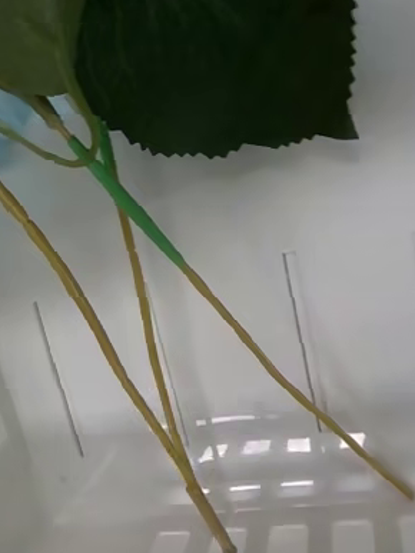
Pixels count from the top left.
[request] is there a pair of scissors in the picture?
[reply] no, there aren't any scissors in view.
[request] How far would I have to move to get from the big serrated leaf at column 228, row 12 to the spot at column 259, row 376 in a straight line in centimetres? Use a full sentence.
[reply] A string stretched from the big serrated leaf at column 228, row 12 to the spot at column 259, row 376 would measure 13.3 cm.
[request] Between the spot at column 106, row 436 and the spot at column 63, row 326, how far is it in centimetres? Use a full sentence.
[reply] The direct distance between the spot at column 63, row 326 and the spot at column 106, row 436 works out to 5.3 cm.
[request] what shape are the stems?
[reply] long and thin
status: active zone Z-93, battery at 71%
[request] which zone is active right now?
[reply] the active zone is Z-93.
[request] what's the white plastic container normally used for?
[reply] holding or storing things
[request] Find the distance between the spot at column 89, row 387 and the camera. (in centimetres) Use a full sentence.
[reply] The distance from the camera to the spot at column 89, row 387 is 24.1 cm.
